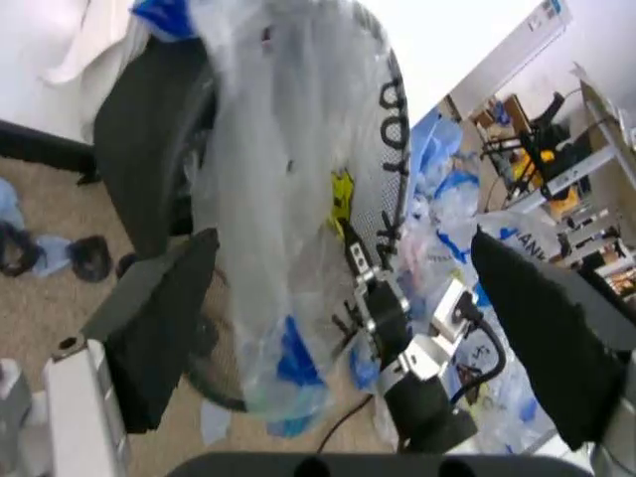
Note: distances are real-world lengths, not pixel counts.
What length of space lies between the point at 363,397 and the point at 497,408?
0.306 m

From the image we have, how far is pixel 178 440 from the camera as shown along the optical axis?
488mm

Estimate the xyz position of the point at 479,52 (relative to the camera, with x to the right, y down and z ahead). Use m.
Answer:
(0.321, -0.277, 0.625)

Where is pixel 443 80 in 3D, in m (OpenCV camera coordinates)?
(0.264, -0.247, 0.660)

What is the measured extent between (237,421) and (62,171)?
415 mm

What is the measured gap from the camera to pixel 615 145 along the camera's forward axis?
1.387 metres

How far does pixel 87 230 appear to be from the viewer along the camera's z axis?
501 millimetres

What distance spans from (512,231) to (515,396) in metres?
0.305

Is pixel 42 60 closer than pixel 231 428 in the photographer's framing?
Yes

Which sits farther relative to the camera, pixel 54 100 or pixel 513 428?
pixel 513 428

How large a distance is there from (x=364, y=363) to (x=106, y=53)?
0.676 metres

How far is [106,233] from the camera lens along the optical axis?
52.0 cm

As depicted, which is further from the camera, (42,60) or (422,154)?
(422,154)

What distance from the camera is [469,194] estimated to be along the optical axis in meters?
1.003

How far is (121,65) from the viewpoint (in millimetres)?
327

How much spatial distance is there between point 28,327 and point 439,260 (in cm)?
86.5

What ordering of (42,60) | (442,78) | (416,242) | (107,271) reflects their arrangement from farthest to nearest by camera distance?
(416,242) → (442,78) → (107,271) → (42,60)

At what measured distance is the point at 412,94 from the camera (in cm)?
66.0

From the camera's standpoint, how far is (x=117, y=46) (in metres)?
0.325

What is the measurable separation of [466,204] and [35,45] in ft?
3.317

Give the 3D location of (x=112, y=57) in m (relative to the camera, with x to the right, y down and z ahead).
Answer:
(-0.210, -0.143, 0.331)

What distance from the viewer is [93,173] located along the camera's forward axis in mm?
518

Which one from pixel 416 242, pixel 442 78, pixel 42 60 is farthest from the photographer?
pixel 416 242
